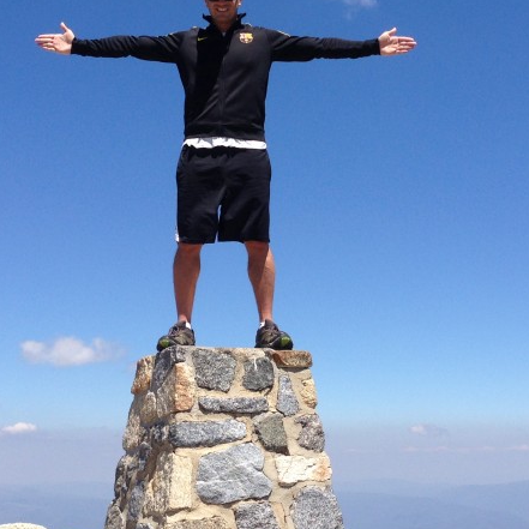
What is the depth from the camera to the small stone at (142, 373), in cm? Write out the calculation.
Edges: (148, 355), (139, 395)
Physical span parallel to the image plane ≈ 35.2 cm
Span in the image = √((148 − 139)² + (395 − 355)²) = 41 px
Focal length ≈ 810 px
Distance from the camera = focal length × physical span / span in the image = 810 × 35.2 / 41 = 695.4 cm
